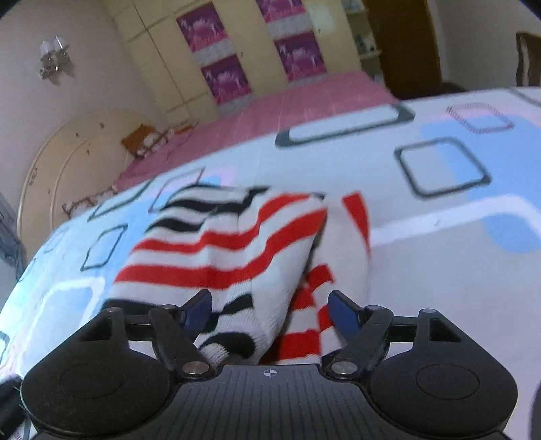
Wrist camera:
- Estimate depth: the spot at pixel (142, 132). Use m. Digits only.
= 1.77
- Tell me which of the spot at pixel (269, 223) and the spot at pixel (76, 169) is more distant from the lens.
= spot at pixel (76, 169)
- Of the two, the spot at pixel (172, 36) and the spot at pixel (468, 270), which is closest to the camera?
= spot at pixel (468, 270)
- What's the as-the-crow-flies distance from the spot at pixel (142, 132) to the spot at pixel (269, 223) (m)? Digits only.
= 2.07
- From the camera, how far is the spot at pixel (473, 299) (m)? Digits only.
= 0.13
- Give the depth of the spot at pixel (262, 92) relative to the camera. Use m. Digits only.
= 2.14
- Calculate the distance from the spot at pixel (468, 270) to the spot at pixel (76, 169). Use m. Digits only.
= 1.79
